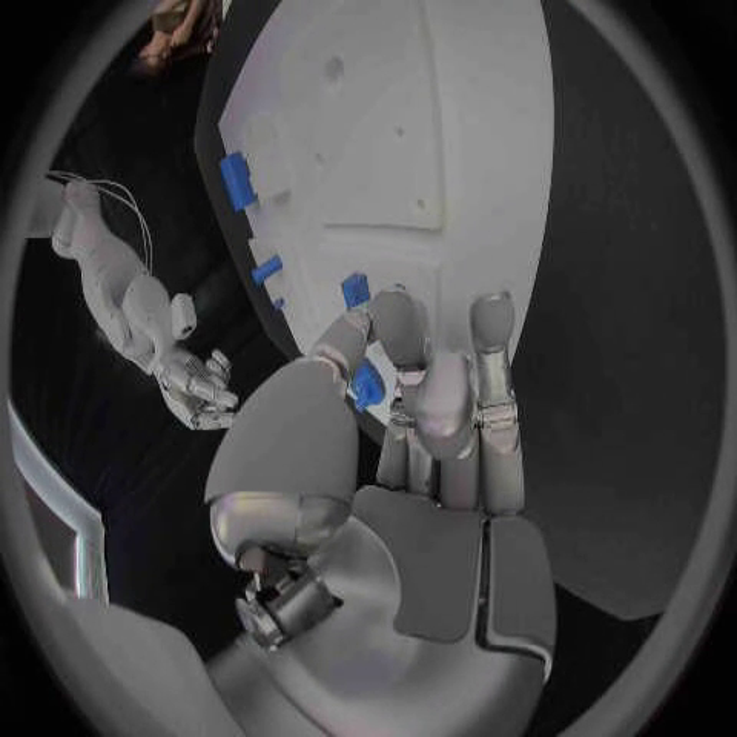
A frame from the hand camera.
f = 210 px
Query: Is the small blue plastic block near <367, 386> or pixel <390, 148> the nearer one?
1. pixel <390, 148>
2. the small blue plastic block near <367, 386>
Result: 1
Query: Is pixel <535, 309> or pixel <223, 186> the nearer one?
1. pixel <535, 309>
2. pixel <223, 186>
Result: 1
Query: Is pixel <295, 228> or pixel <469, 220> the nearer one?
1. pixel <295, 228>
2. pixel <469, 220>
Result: 2
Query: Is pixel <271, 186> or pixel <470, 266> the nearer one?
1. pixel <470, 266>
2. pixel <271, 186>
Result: 1
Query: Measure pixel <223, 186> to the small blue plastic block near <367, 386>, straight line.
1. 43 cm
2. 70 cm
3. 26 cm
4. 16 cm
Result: 1
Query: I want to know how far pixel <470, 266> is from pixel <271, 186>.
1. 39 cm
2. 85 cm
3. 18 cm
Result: 3
